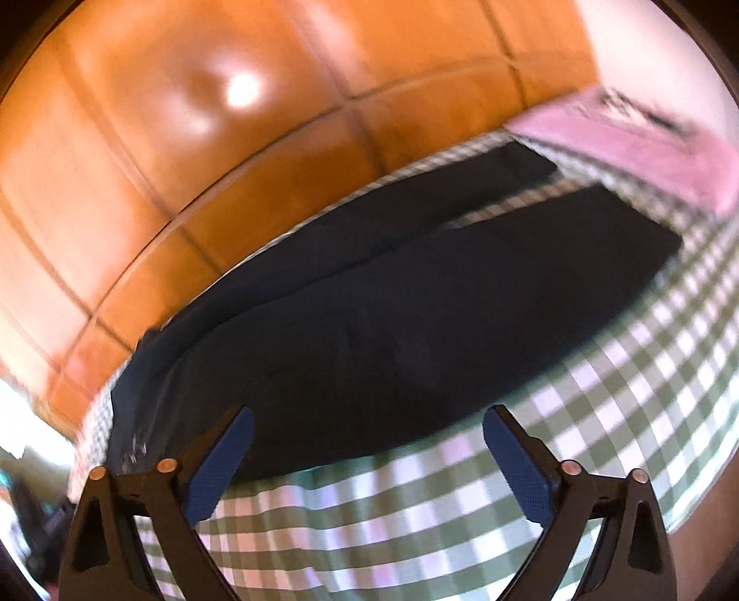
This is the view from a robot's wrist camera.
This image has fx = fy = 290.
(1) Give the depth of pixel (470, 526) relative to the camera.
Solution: 106 millimeters.
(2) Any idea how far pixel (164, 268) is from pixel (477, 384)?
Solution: 622 millimeters.
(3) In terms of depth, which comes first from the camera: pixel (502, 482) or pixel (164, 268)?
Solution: Pixel (502, 482).
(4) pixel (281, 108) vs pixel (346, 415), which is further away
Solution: Pixel (281, 108).
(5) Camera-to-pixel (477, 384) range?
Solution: 153 millimeters.
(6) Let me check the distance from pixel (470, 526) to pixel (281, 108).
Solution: 572 millimeters.
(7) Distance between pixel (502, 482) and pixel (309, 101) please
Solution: 556 millimeters.
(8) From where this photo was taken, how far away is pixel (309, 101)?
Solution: 385 millimeters.
